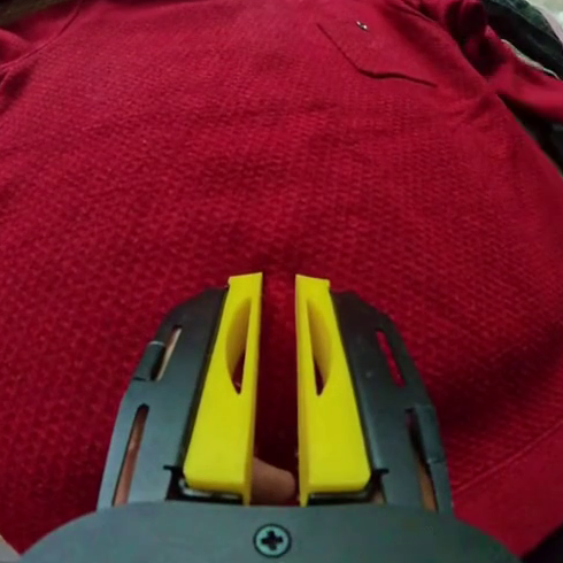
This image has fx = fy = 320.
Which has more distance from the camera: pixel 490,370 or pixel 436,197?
pixel 436,197

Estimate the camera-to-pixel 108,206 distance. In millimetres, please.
226

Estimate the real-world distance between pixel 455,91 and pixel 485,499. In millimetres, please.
498

